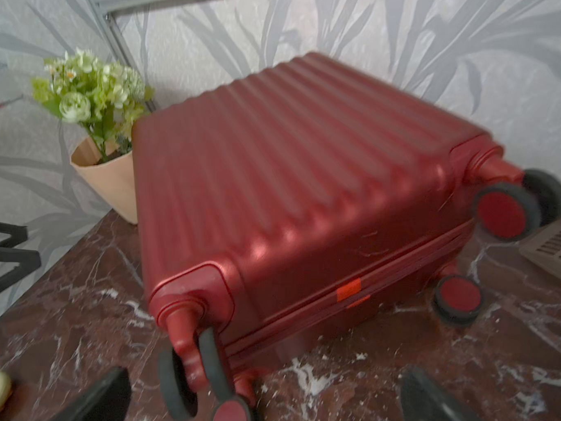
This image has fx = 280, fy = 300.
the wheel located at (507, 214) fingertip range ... 286 mm
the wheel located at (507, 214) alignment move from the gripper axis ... right: 227 mm / down: 22 mm
